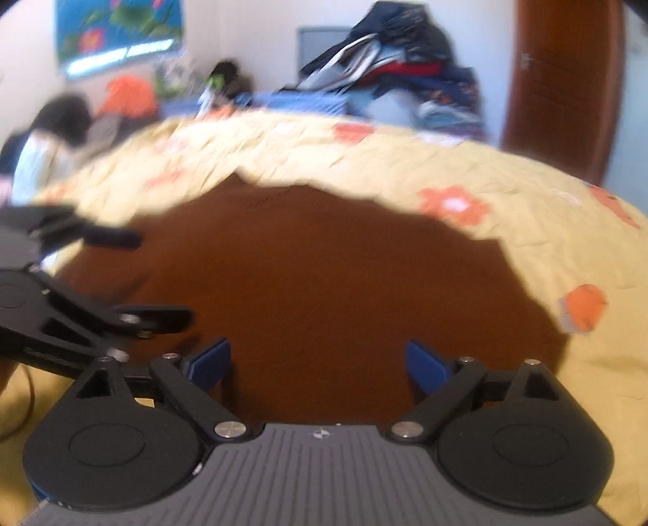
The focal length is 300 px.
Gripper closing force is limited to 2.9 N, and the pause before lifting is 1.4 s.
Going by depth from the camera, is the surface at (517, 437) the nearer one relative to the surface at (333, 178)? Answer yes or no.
Yes.

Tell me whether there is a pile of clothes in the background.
Yes, there is a pile of clothes in the background.

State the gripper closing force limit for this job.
The gripper closing force limit is 2.9 N.

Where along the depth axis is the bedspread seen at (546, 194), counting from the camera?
370 millimeters.

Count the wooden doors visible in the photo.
One door

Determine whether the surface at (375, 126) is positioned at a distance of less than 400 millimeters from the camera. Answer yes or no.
No.

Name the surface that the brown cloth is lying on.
A bed with a yellow floral cover

